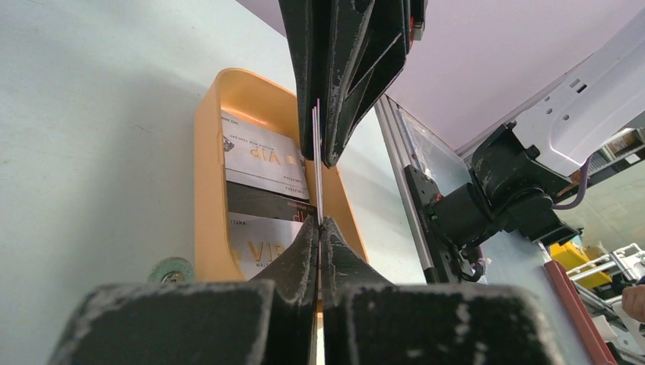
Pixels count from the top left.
Of the pair the spot at (478, 70) and the spot at (418, 256), the one farther out is the spot at (478, 70).
The camera is separated from the spot at (468, 162) by 29.1 inches.
Seen from the camera, the spot at (343, 68) lies at a depth of 6.1 inches.
Relative to the camera, the spot at (23, 303) sits at a depth of 5.0 inches.
